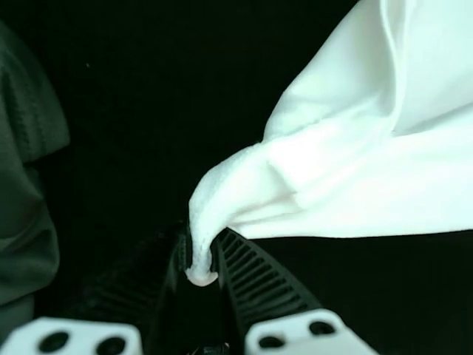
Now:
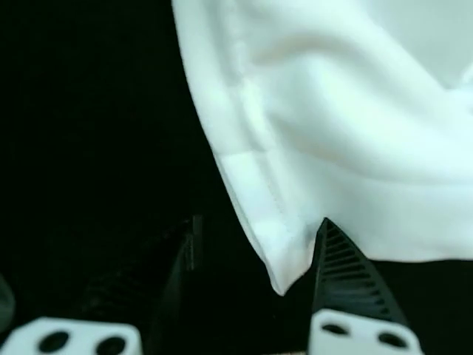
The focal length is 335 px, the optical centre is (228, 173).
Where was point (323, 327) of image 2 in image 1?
on the gripper
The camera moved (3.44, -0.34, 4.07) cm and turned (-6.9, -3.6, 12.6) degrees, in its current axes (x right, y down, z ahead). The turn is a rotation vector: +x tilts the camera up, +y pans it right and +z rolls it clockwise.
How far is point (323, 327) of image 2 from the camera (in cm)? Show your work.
Match in image 1: it moves with the camera, so can't triangulate
Depth ≈ 7.6 cm
